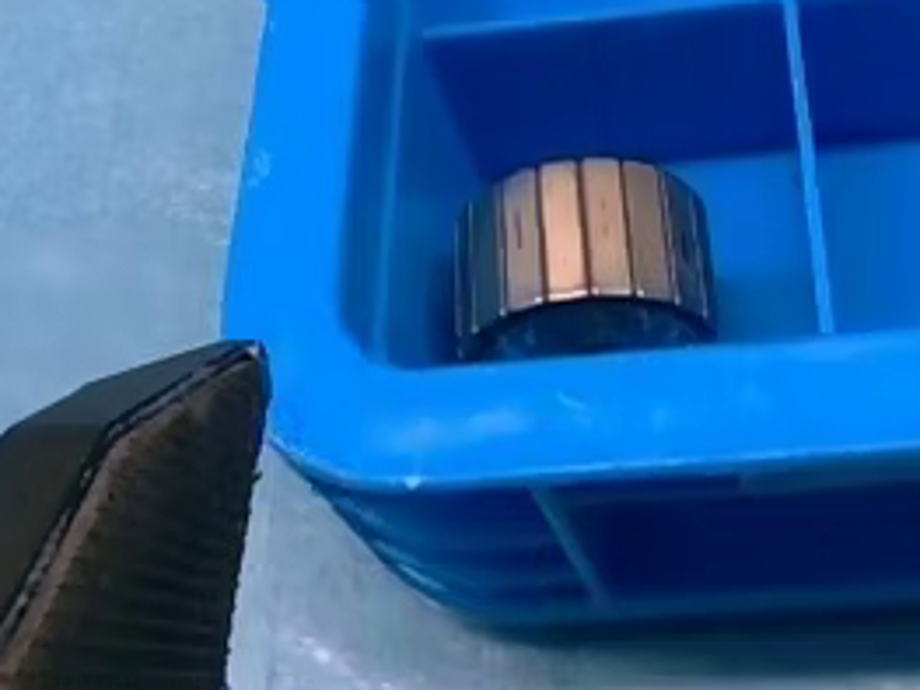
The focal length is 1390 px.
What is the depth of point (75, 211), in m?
0.236
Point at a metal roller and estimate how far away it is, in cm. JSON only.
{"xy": [578, 250], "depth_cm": 16.5}
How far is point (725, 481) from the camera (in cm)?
12.9
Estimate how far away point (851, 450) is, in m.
0.125
